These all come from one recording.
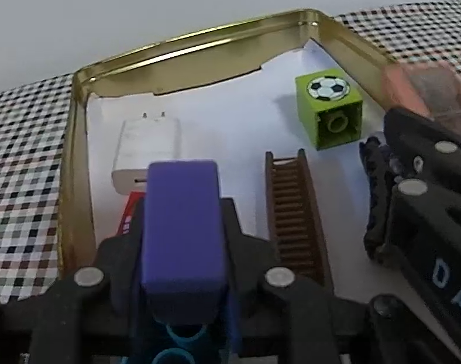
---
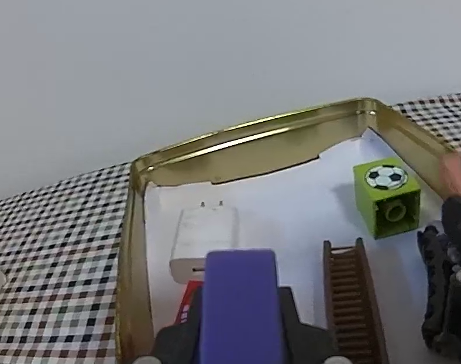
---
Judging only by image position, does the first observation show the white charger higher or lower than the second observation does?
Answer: higher
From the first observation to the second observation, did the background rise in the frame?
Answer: no
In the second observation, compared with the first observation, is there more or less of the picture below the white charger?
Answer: less
